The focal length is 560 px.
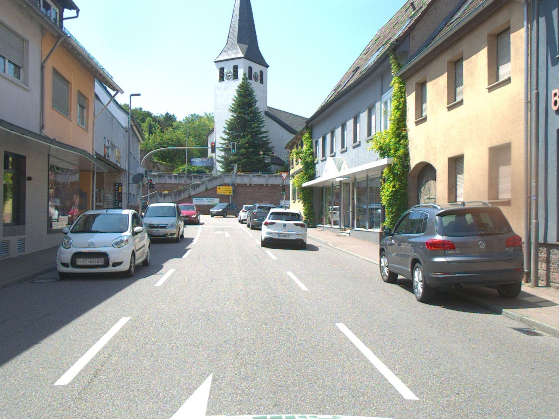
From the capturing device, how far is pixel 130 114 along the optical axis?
122 ft

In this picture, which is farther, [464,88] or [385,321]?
[464,88]

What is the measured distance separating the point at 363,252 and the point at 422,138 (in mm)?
4396

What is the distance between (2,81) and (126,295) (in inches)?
320

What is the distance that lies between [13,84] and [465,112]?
12197mm

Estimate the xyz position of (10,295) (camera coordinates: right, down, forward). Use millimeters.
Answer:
(-4831, 1467, 10026)

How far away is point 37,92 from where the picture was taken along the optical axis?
16994 mm

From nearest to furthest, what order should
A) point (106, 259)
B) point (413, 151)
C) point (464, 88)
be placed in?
1. point (106, 259)
2. point (464, 88)
3. point (413, 151)

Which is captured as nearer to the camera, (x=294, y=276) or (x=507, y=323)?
(x=507, y=323)

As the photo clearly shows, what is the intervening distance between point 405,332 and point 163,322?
125 inches

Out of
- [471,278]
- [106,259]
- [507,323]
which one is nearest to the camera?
[507,323]

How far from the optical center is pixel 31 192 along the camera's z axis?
16.4m

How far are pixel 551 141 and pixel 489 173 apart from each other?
2.67m

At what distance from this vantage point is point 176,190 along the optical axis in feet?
250

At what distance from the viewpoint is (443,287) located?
10048mm

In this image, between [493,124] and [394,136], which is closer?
[493,124]

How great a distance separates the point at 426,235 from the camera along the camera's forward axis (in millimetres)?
10142

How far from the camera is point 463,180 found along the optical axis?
51.9 feet

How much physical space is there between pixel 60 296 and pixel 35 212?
26.2ft

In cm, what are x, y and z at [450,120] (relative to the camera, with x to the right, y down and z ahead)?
(488, -243, 1625)

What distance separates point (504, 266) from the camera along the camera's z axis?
9.52 metres

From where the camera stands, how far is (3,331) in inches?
280

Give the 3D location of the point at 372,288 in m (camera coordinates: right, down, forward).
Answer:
(1.88, 1.51, 11.38)
